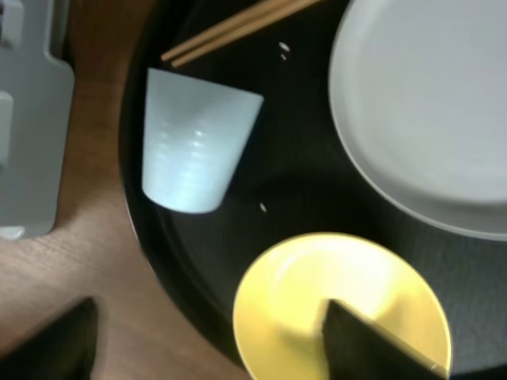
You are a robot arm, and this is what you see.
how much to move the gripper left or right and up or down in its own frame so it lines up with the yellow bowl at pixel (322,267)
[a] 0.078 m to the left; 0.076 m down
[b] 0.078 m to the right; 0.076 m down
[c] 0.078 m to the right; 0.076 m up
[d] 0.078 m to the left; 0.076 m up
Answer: b
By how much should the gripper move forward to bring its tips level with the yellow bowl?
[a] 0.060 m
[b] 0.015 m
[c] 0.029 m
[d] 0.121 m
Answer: d
